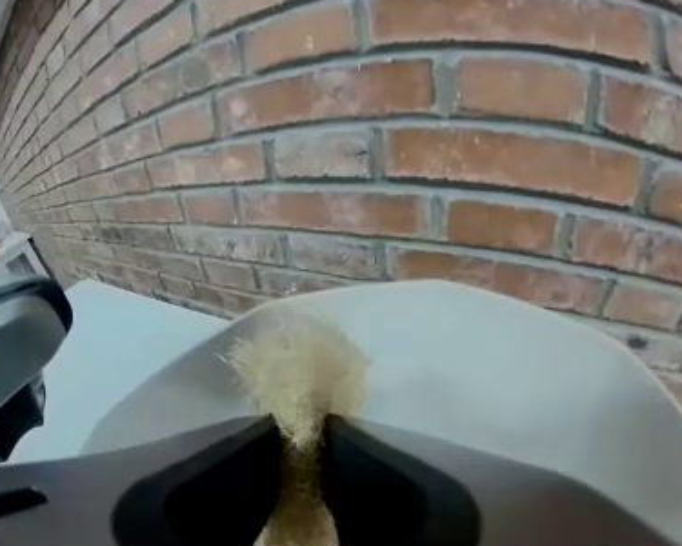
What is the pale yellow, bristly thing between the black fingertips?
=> It looks like a brush with pale, frayed bristles.
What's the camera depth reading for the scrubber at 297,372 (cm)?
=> 10 cm
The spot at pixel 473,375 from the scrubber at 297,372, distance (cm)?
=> 13 cm
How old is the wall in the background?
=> Can't tell from the photo.
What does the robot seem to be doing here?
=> Possibly brushing or scrubbing a white dish.
